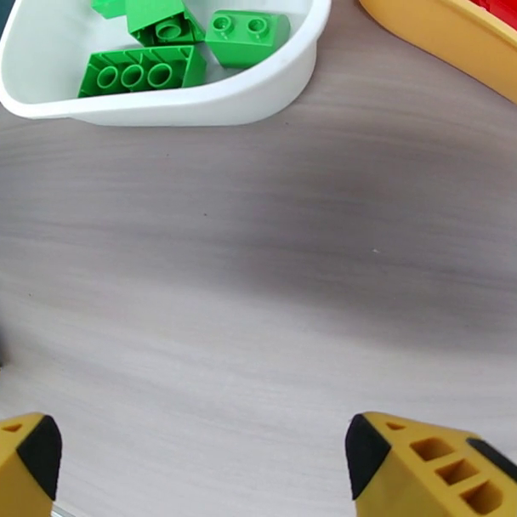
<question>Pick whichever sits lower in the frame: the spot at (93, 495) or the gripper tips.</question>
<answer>The spot at (93, 495) is lower in the frame.</answer>
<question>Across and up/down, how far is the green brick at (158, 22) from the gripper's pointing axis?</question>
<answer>To center the green brick at (158, 22) on the tool axis, the gripper moves 28 millimetres left and 123 millimetres up.</answer>
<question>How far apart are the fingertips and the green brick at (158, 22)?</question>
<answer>About 179 millimetres straight-line.</answer>
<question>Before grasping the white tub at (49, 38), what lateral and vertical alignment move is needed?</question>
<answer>Needs 95 millimetres left and 126 millimetres up to point at the white tub.</answer>
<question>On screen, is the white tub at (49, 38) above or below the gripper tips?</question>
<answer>The white tub at (49, 38) appears above the gripper tips in the camera image.</answer>
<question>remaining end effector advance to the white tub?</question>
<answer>Estimated 144 millimetres.</answer>
